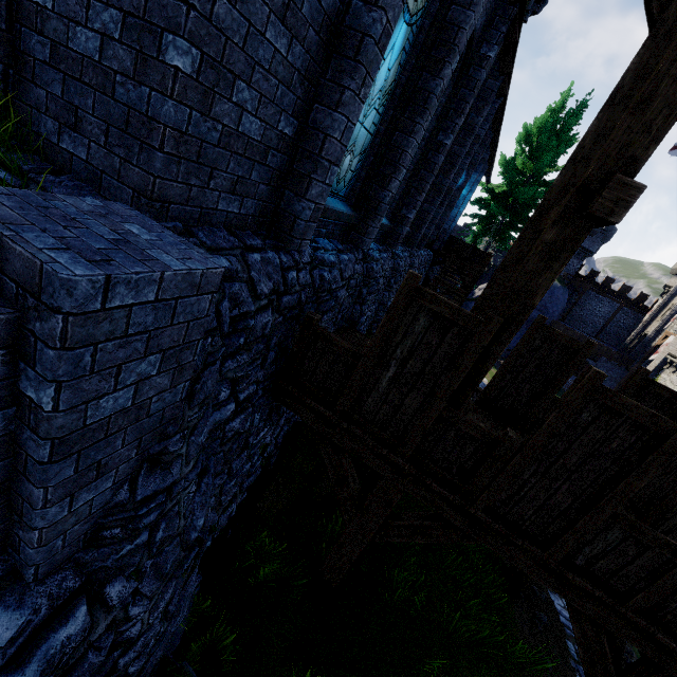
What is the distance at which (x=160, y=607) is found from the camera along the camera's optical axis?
3271 millimetres

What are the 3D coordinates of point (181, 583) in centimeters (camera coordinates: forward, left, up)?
(369, 171, -267)

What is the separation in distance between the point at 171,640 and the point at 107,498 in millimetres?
3155

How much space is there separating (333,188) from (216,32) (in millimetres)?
3210

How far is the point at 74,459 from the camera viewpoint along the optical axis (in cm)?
194

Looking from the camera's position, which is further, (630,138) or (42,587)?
(630,138)

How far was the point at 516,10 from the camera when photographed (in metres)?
7.59

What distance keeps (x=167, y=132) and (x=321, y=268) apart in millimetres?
3133

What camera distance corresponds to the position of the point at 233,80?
2.83 m

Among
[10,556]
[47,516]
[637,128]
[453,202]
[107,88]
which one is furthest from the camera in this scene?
[453,202]

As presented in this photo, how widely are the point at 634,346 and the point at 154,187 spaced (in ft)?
165

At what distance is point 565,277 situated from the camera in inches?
1563

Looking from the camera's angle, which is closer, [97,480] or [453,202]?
[97,480]

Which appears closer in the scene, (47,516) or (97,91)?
(47,516)

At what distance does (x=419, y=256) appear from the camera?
14312 mm

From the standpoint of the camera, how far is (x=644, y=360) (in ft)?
108

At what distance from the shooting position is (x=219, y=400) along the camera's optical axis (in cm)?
366

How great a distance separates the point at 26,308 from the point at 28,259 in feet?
0.75

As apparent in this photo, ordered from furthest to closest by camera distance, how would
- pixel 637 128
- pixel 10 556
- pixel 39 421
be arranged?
pixel 637 128 > pixel 10 556 > pixel 39 421

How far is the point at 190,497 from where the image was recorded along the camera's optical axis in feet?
10.7

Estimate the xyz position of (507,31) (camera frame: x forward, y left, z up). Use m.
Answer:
(7.80, -3.89, 7.09)

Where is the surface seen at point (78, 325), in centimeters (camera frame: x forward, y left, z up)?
(151, 116, 6)

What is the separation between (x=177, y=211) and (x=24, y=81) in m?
1.70
